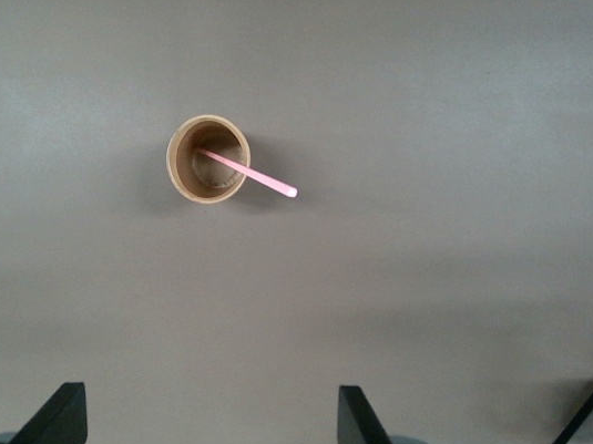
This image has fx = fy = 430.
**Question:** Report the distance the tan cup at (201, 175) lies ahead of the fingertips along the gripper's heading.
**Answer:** Estimated 38.0 cm.

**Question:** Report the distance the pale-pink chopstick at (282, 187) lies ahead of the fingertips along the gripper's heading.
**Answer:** Estimated 21.1 cm.

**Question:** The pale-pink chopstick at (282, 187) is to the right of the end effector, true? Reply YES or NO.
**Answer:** YES.

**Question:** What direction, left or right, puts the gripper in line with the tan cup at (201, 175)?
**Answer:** Easy: left.

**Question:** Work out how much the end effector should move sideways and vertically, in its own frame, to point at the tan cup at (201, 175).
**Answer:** Shift 3.9 cm to the left and 9.4 cm up.

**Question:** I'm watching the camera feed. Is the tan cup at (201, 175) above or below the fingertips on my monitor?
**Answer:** In the 2D image, the tan cup at (201, 175) is above the fingertips.

